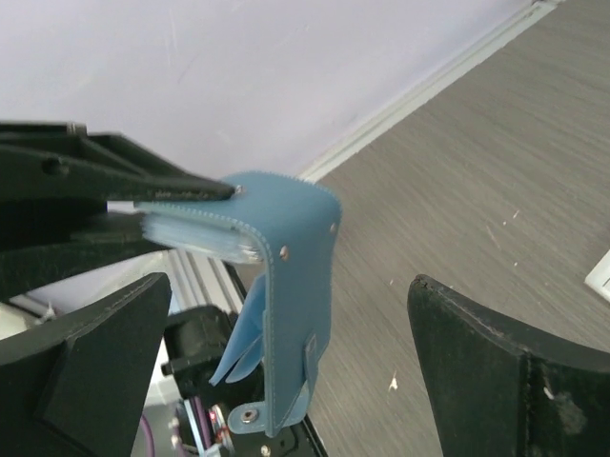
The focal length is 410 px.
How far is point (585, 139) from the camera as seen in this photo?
1.672ft

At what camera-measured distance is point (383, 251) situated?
53.4 centimetres

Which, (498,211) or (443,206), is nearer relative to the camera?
(498,211)

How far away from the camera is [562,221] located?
1.527ft

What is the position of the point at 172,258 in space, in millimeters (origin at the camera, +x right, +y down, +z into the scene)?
(-222, 51, 686)

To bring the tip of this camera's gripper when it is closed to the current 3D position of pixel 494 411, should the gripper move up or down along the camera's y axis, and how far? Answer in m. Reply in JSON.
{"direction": "down", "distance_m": 0.019}

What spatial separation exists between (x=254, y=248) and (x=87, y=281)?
0.64 m

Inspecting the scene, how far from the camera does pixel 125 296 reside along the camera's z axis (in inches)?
4.53

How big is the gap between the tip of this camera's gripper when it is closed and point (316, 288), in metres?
0.06

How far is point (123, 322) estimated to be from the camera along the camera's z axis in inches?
4.31

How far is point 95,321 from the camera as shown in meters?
0.10

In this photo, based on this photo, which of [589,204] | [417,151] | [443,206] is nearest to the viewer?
[589,204]

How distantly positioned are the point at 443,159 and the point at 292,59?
26.3 centimetres

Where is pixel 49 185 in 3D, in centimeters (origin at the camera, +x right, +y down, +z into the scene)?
(-10.0, -1.7, 15.7)

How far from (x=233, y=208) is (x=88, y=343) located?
0.10 m

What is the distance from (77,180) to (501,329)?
158 millimetres

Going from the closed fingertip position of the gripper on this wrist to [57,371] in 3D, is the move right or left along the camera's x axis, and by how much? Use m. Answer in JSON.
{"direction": "left", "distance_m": 0.041}

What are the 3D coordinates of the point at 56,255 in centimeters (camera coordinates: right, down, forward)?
(-10.4, 1.1, 16.8)

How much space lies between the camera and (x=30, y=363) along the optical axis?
7.1 centimetres

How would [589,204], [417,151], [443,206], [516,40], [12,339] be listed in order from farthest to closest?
1. [516,40]
2. [417,151]
3. [443,206]
4. [589,204]
5. [12,339]

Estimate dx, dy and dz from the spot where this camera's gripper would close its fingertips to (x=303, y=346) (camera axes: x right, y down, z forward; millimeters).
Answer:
(7, 37, 49)

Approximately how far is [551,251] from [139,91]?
535mm

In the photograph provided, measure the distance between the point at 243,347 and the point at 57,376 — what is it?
0.10 meters

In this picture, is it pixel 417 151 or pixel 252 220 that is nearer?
pixel 252 220

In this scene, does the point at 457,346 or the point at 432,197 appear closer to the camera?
the point at 457,346

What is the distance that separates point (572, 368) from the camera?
0.07m

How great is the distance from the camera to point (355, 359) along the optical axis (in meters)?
0.47
